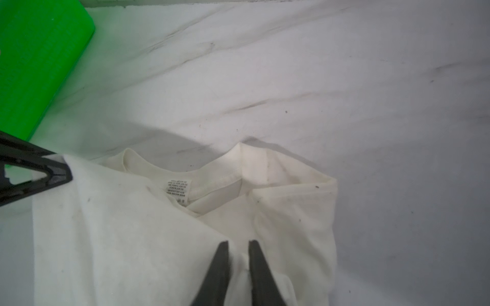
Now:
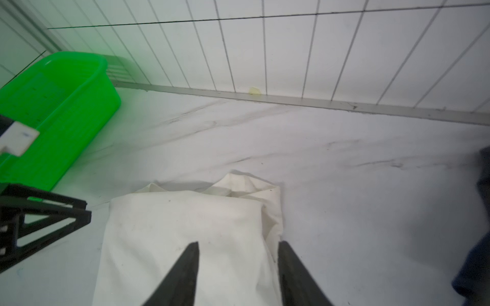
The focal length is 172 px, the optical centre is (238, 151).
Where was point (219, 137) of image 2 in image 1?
[218, 69]
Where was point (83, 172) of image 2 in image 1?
[55, 122]
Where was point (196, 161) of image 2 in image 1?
[181, 109]
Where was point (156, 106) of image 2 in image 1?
[135, 28]
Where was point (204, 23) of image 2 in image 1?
out of view
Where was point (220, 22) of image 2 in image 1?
out of view
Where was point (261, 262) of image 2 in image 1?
hidden
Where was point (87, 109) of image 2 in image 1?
[36, 33]
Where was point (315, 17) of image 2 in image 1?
out of view
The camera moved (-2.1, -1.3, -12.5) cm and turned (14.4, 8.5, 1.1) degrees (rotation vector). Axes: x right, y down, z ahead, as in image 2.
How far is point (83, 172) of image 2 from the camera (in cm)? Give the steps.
Same point in image 1: (55, 122)
Lens distortion: small
Corrected for the turn = (55, 122) rotated by (-14.4, -8.5, -1.1) degrees = (-8, 169)
Parallax in x = -8 - 83 = -91 px
Pixels from centre = -8 - 238 = -246 px
Depth = (focal length * move right - pixels from centre * move ahead) / parallax = (172 * (-2.1) - (-246) * (-12.5)) / (-91) = (-361.2 - 3075) / (-91) = -3436.2 / (-91) = 37.8 cm
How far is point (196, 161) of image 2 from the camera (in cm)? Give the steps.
Same point in image 1: (181, 109)
Lens distortion: small
Corrected for the turn = (181, 109) rotated by (-14.4, -8.5, -1.1) degrees = (153, 153)
Parallax in x = 153 - 196 = -43 px
Pixels from centre = 153 - 238 = -85 px
Depth = (focal length * move right - pixels from centre * move ahead) / parallax = (172 * (-2.1) - (-85) * (-12.5)) / (-43) = (-361.2 - 1062.5) / (-43) = -1423.7 / (-43) = 33.1 cm
